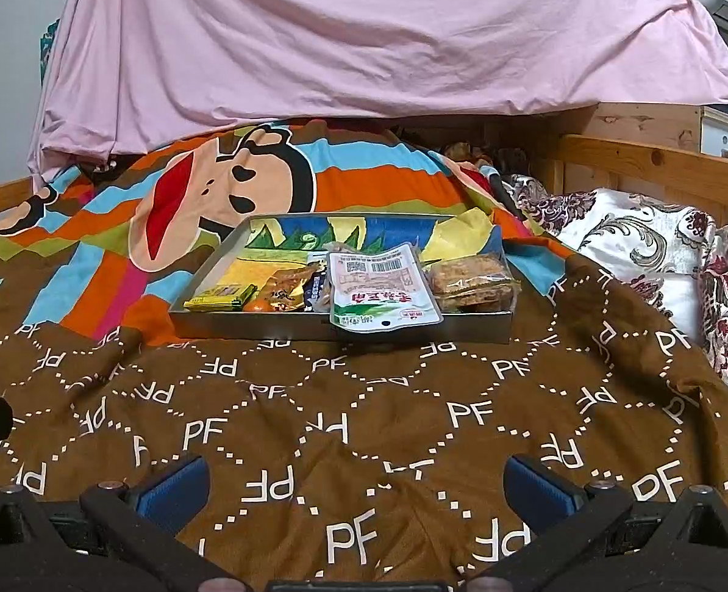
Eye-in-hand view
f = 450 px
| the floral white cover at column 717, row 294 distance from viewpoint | 27.7 cm |
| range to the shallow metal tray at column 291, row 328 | 43.8 cm |
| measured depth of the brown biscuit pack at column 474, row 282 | 42.3 cm |
